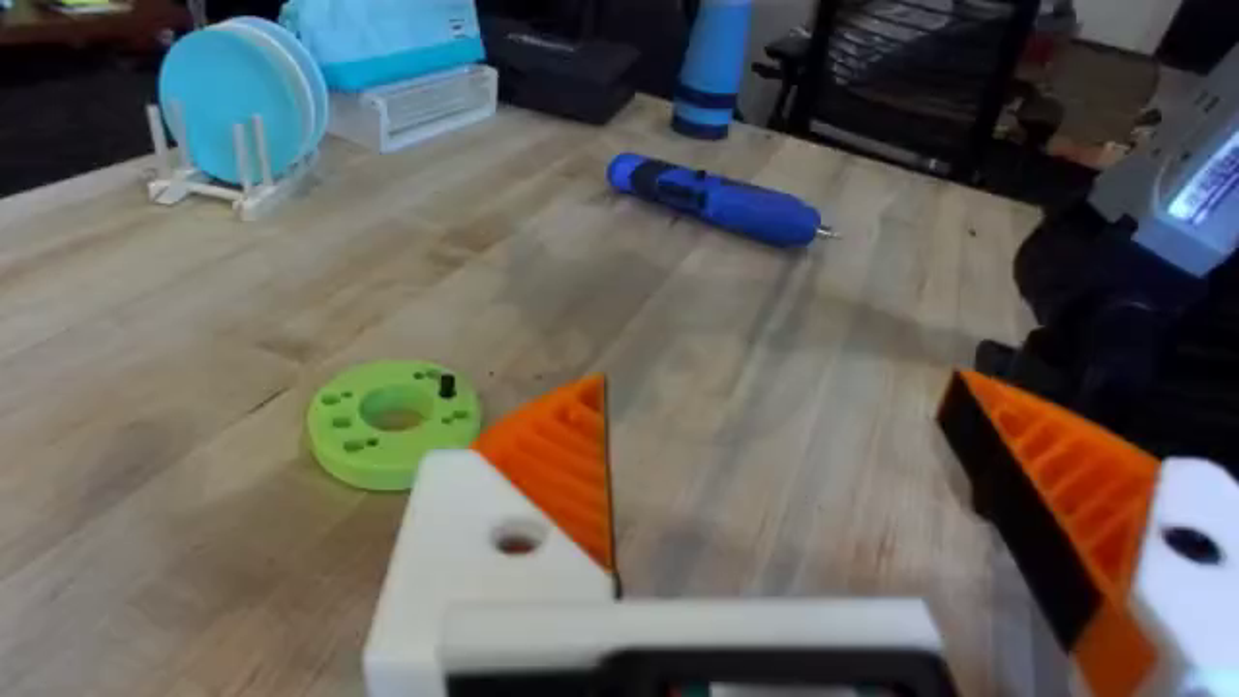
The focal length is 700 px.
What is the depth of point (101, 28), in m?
1.246
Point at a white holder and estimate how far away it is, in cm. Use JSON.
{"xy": [182, 181], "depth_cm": 56.9}
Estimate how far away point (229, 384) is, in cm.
41.0
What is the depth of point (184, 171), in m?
0.578
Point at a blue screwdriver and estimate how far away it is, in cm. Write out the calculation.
Pixel: (755, 212)
Opposite edges: (609, 173), (835, 234)
Span in pixels = √((835 − 609)² + (234 − 173)²) = 234 px
Actual span ≈ 23.4 cm
Distance from the camera = focal length × actual span ÷ span in pixels = 700 × 23.4 ÷ 234 = 70.0 cm
